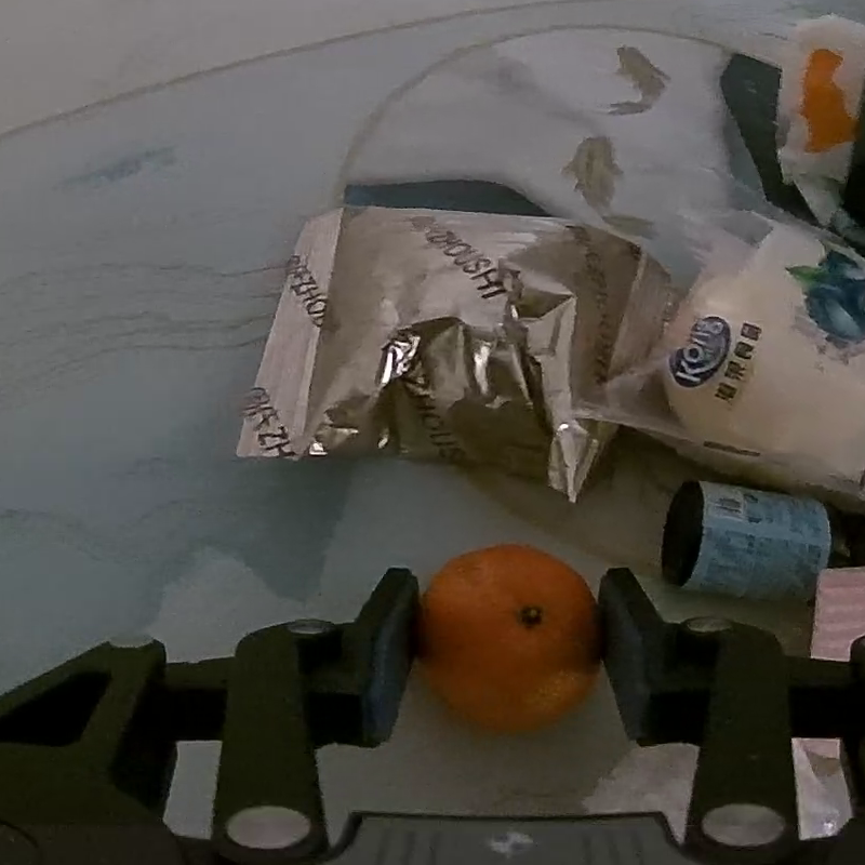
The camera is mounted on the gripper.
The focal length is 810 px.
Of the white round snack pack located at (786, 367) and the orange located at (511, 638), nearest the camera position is the orange.
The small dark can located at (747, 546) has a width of 24 mm.
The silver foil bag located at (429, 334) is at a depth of 168 mm.
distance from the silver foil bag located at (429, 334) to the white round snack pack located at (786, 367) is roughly 76 mm
